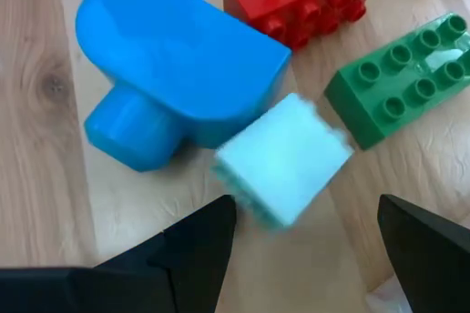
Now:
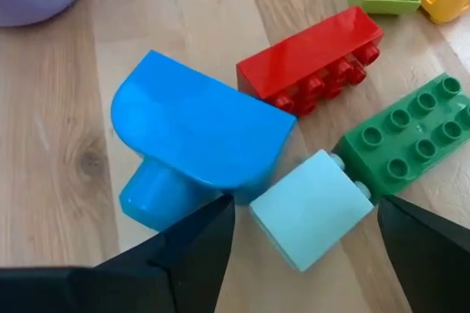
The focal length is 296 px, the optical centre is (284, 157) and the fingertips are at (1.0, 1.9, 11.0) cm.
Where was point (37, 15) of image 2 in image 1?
out of view
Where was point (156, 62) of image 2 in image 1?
out of view
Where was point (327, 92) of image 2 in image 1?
[323, 26]
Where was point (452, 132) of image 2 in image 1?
[454, 73]
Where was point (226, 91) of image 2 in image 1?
[210, 12]
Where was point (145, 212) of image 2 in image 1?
[115, 144]
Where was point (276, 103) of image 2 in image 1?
[266, 27]
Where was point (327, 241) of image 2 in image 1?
[311, 190]
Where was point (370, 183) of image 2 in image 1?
[363, 123]
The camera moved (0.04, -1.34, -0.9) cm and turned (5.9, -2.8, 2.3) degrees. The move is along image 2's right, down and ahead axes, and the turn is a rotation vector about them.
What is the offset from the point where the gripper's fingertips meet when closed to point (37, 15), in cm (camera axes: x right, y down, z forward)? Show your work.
Match in image 1: out of view, so can't triangulate
Depth by eye ~ 14.0 cm
Right of the camera = (x - centre x) * depth / focal length = (37 - 284) * 14.0 / 296 = -11.7 cm
Down from the camera = (y - centre y) * depth / focal length = (15 - 157) * 14.0 / 296 = -6.7 cm
Offset = (right, down, depth) - fingertips = (-11.7, -6.7, 14.0) - (1.0, 1.9, 11.0) = (-12.7, -8.6, 3.0) cm
Between the fingers? no
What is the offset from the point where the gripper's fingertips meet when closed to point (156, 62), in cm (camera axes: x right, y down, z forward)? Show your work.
Match in image 1: out of view, so can't triangulate
Depth by eye ~ 11.0 cm
Right of the camera = (x - centre x) * depth / focal length = (156 - 284) * 11.0 / 296 = -4.8 cm
Down from the camera = (y - centre y) * depth / focal length = (62 - 157) * 11.0 / 296 = -3.5 cm
Offset = (right, down, depth) - fingertips = (-4.8, -3.5, 11.0) - (1.0, 1.9, 11.0) = (-5.8, -5.4, 0.0) cm
Between the fingers? no
